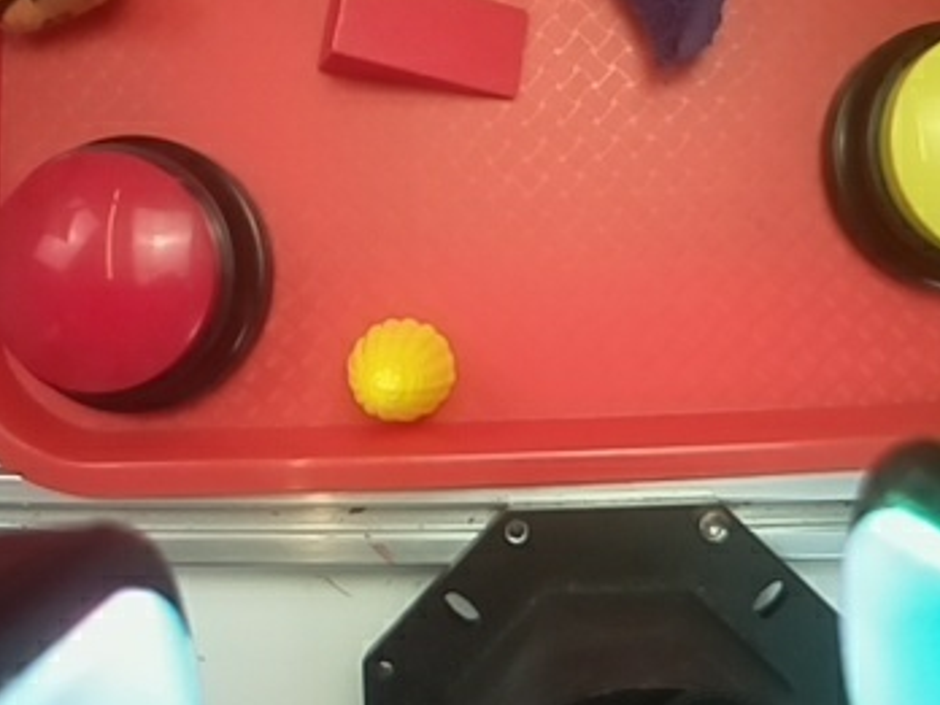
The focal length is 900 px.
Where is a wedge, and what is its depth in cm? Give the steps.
Pixel: (425, 36)
Edges: (327, 16), (521, 48)
Apparent span = sqrt((521 - 327)^2 + (48 - 16)^2) = 197 px
Physical span: about 6.1 cm
Depth = focal length * physical span / apparent span = 900 * 6.1 / 197 = 27.9 cm
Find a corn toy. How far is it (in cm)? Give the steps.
Pixel: (403, 368)
Edges: (347, 371), (455, 371)
Apparent span = 455 - 347 = 108 px
Physical span: about 3.2 cm
Depth = focal length * physical span / apparent span = 900 * 3.2 / 108 = 26.7 cm
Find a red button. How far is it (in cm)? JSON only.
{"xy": [114, 271], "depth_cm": 25.2}
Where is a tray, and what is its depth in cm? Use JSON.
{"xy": [579, 411], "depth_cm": 28.3}
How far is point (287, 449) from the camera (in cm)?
27.4
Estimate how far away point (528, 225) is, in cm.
28.6
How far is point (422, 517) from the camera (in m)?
0.280
